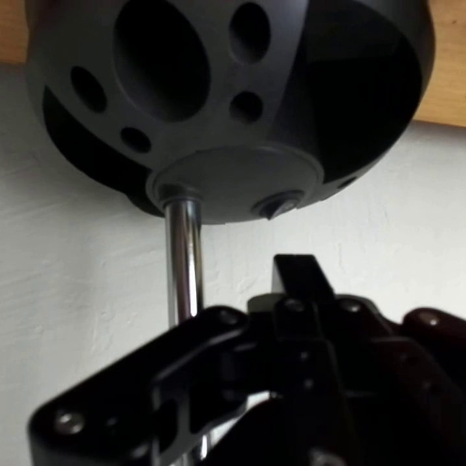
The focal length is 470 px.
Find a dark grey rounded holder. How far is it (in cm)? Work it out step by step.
Position in the image: (235, 175)
Edges: (35, 112), (413, 112)
Size in the image = 413 - 35 = 378 px
Physical size: about 15.1 cm
Depth = focal length * physical size / size in the image = 470 * 15.1 / 378 = 18.8 cm
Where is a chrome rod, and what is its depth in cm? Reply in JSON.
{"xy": [183, 259], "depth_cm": 17.4}
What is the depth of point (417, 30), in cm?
15.7
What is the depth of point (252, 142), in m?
0.16
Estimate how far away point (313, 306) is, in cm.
12.9
